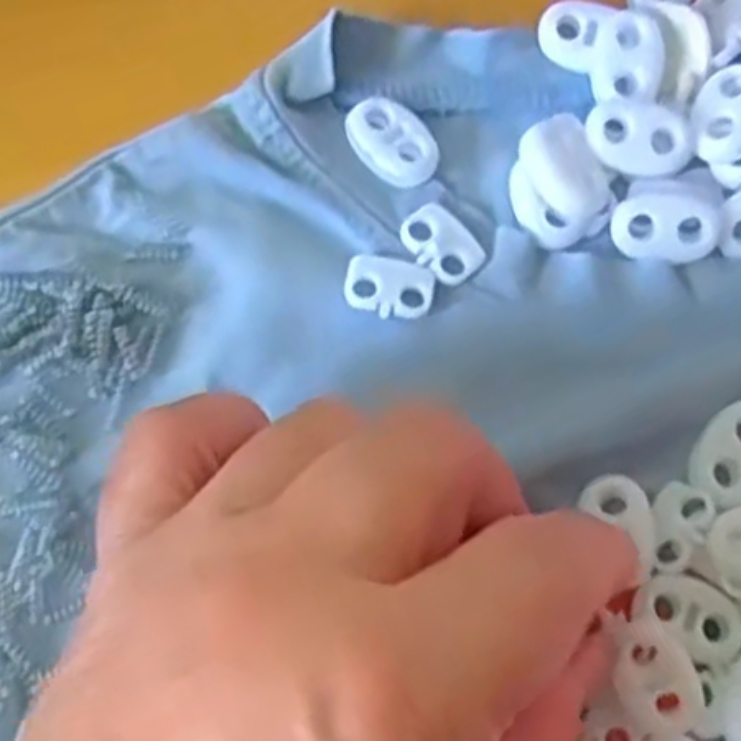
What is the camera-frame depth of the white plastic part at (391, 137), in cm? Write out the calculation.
Opposite edges: (355, 105), (429, 179)
True span across the view: about 2.3 cm
Span in pixels = sqrt((429 - 355)^2 + (179 - 105)^2) = 105 px
Focal length: about 1020 px
Distance = focal length * true span / span in pixels = 1020 * 2.3 / 105 = 22.3 cm
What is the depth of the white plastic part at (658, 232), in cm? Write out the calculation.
Opposite edges: (610, 222), (720, 232)
True span across the view: about 2.3 cm
Span in pixels = sqrt((720 - 610)^2 + (232 - 222)^2) = 110 px
Distance = focal length * true span / span in pixels = 1020 * 2.3 / 110 = 21.3 cm
